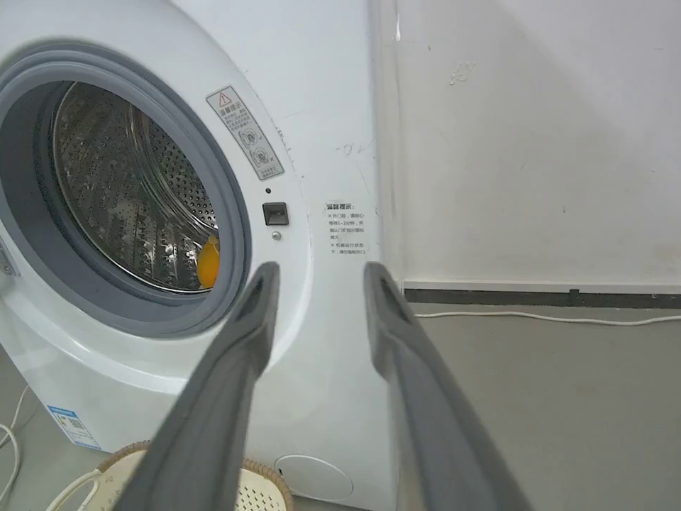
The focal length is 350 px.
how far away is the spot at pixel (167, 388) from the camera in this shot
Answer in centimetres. Roughly 45.8 cm.
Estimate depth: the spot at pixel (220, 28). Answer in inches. Roughly 9.2 in.
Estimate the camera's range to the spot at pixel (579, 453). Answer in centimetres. Roughly 57.2 cm.
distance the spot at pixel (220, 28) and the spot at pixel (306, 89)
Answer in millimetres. Roughly 74 mm.
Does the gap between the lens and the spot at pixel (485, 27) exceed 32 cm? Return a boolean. True
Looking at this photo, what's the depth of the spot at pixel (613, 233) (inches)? Roughly 30.1 in.
